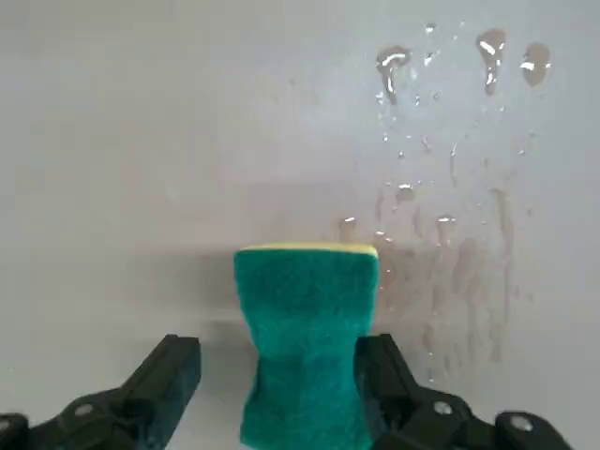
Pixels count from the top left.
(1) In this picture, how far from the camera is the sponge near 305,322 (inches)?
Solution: around 6 inches
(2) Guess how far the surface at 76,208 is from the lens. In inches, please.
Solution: around 8 inches
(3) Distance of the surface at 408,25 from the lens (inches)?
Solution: around 7 inches
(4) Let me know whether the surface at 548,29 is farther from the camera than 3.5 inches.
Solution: yes
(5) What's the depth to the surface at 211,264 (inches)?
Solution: around 8 inches
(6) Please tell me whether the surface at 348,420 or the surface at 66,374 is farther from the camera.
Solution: the surface at 66,374
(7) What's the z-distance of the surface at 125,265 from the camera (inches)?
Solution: around 8 inches
